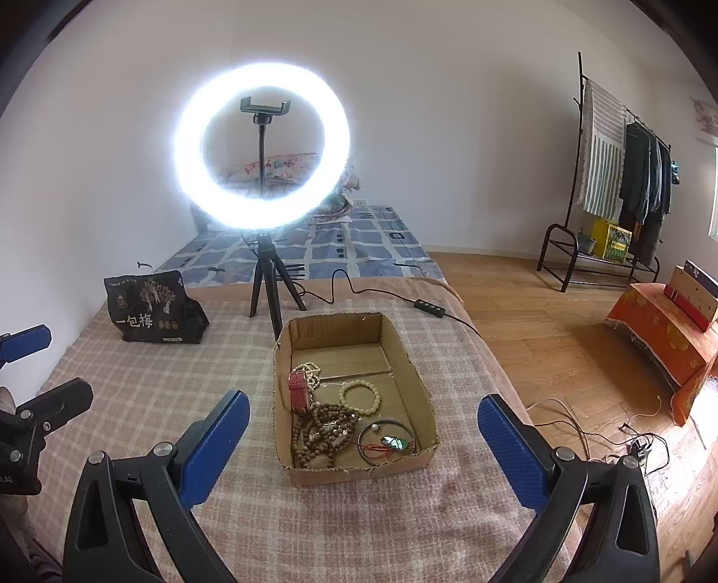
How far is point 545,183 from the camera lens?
154.8 centimetres

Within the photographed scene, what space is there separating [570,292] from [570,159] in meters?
1.069

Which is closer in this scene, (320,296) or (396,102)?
(320,296)

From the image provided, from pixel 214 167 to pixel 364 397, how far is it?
149.3 cm

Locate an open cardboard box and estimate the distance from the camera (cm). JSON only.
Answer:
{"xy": [412, 374], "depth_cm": 35.5}

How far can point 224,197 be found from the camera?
0.360 m

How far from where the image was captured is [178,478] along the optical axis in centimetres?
5.4

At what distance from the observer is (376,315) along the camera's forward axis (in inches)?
17.97

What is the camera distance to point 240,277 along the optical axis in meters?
0.735

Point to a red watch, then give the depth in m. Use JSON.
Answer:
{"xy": [299, 393], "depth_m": 0.323}

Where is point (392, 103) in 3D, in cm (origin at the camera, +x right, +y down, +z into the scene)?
(19.2, -124.5, 130.3)

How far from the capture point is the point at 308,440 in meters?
0.309

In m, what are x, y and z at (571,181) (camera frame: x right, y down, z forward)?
(1.649, -1.018, 1.516)

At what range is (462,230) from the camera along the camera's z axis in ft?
5.835

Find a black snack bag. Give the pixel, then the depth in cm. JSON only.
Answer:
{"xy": [151, 312], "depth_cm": 43.4}

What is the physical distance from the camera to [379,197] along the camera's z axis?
64.44 inches

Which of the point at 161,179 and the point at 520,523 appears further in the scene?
the point at 161,179

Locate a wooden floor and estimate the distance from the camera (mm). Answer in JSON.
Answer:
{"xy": [561, 350], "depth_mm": 967}

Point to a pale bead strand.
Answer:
[311, 372]

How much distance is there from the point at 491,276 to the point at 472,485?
151.9 cm

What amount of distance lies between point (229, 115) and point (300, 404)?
1.727 meters

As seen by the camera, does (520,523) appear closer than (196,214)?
Yes

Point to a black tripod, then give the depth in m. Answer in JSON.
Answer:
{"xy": [263, 148], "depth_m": 0.334}
